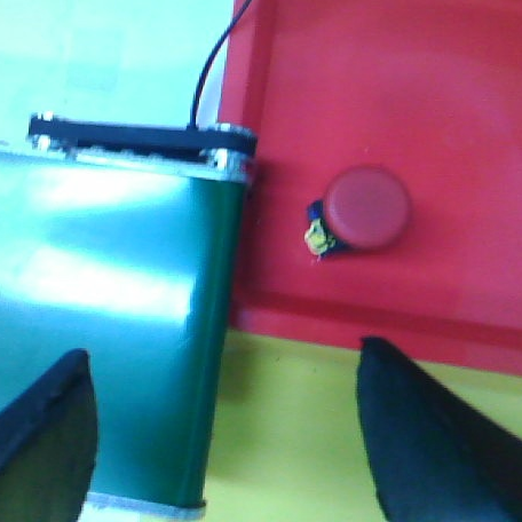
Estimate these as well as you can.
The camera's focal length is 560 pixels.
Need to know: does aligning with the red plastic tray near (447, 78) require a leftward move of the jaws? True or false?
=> false
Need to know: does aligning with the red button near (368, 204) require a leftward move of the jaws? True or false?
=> false
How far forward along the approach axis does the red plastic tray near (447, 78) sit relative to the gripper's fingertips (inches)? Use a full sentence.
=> Along where the gripper points, the separation between its tips and the red plastic tray near (447, 78) is 9.7 inches.
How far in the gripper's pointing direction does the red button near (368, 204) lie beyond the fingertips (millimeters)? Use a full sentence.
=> The red button near (368, 204) lies ahead of the gripper tips, along the gripper axis, by 137 millimeters.
